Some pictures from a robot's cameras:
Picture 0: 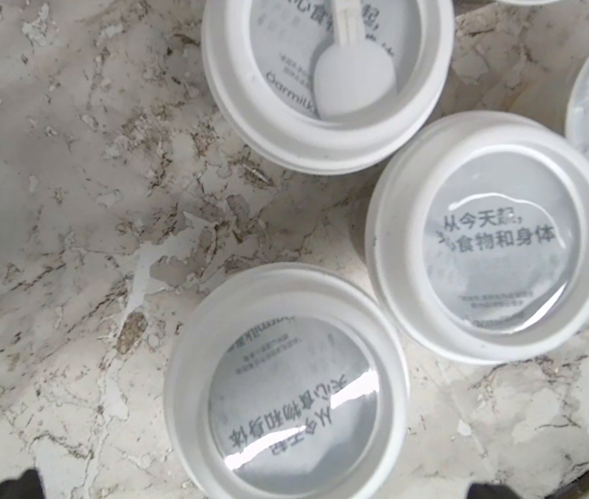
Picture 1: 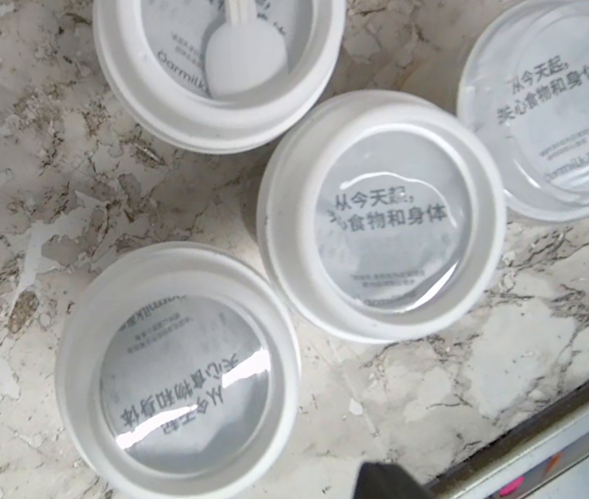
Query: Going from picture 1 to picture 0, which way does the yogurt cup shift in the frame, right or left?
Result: right
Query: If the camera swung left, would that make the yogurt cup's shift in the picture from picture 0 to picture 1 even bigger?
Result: no
